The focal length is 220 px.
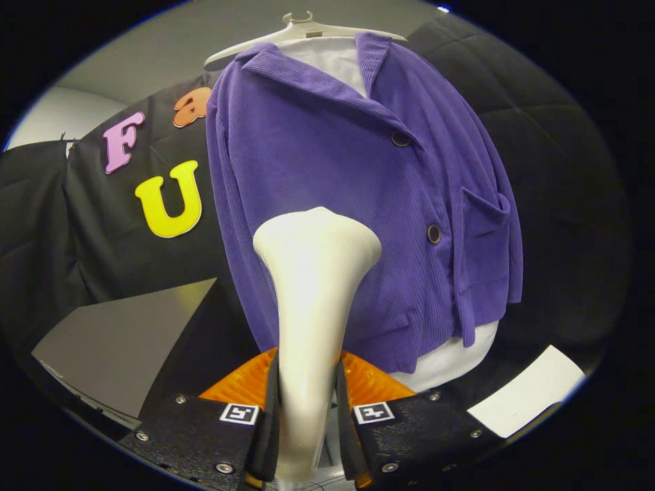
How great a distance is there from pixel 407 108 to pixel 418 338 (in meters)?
0.293

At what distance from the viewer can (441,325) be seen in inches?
8.94

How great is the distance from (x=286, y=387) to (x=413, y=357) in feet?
0.645

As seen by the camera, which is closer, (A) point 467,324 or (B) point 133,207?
(A) point 467,324

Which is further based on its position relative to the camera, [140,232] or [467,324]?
[140,232]

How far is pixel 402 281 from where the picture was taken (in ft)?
0.720

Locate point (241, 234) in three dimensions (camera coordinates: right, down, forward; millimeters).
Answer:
(-90, -13, 224)

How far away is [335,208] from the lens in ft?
0.718

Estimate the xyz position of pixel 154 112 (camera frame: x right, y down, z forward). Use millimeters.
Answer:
(-717, -687, 565)

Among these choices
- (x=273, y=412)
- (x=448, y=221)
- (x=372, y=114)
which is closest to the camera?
(x=273, y=412)

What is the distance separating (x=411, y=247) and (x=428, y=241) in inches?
0.85

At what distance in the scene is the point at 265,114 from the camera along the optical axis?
0.649ft

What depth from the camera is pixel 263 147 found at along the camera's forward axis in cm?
20.5

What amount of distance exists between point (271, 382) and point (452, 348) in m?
0.283

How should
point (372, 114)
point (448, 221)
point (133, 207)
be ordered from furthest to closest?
point (133, 207) > point (448, 221) > point (372, 114)

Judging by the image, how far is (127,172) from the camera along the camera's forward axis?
0.590 meters

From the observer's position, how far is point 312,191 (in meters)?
0.215

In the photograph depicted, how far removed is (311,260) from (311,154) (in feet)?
0.470

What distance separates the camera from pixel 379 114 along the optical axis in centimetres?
18.0

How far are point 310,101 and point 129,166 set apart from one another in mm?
904

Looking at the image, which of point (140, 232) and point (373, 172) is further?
point (140, 232)

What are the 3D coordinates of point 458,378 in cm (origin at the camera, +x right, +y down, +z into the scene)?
(23.8, 25.6, 27.0)

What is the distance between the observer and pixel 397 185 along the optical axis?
215mm
